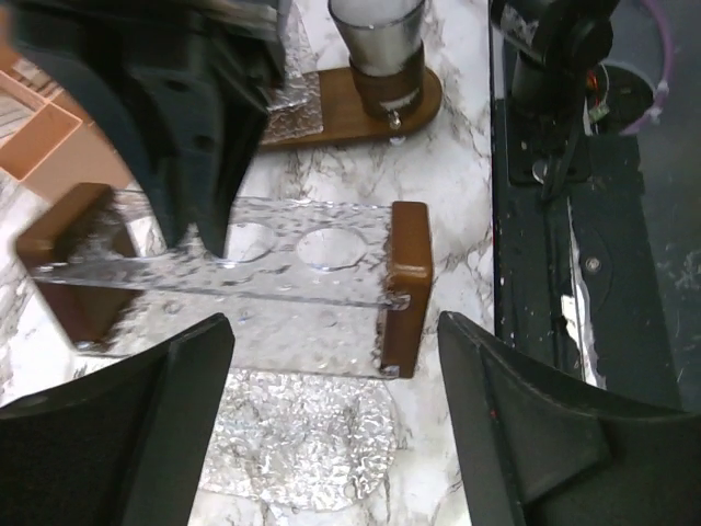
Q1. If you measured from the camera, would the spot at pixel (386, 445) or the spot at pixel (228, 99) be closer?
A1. The spot at pixel (228, 99) is the nearer one.

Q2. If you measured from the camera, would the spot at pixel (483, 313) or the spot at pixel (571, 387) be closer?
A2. The spot at pixel (571, 387) is the nearer one.

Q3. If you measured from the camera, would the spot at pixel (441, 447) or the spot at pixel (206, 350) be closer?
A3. The spot at pixel (206, 350) is the nearer one.

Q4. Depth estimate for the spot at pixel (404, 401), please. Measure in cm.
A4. It's about 34.1 cm away.

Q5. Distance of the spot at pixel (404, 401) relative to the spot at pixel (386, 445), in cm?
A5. Straight line: 3.6 cm.

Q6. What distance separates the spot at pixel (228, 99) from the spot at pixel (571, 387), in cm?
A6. Estimated: 15.2 cm.

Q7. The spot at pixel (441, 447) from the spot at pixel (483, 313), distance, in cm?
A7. I get 11.2 cm.

